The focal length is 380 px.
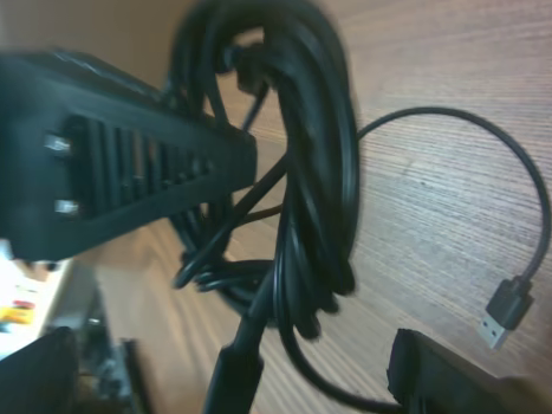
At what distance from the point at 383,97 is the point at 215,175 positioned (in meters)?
0.233

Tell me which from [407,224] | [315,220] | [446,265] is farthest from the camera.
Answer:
[407,224]

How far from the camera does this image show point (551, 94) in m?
0.222

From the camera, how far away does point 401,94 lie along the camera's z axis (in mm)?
307

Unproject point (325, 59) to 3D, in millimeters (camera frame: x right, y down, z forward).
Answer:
(13, -39, 104)

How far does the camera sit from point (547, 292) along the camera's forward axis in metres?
0.193

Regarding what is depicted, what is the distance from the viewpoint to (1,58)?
0.096 m

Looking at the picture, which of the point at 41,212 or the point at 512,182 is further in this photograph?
the point at 512,182

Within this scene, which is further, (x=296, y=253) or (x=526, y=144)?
(x=526, y=144)

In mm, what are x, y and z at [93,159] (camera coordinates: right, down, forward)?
(-57, -15, 116)

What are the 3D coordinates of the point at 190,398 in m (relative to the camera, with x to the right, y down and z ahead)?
(-0.090, 0.201, 0.394)

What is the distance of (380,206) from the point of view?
287 mm

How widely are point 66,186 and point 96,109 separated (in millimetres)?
26

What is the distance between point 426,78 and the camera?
0.293 meters

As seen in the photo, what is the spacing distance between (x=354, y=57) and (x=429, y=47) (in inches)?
3.28

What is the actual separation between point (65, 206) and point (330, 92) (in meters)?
0.087

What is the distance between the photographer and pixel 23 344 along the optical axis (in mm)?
1919

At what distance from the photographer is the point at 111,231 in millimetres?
124

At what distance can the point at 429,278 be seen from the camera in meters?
0.240

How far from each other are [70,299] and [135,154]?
225.1 centimetres

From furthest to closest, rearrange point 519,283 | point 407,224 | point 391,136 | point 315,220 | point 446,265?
1. point 391,136
2. point 407,224
3. point 446,265
4. point 519,283
5. point 315,220

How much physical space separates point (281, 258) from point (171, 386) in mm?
398

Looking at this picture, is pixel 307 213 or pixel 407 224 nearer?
pixel 307 213
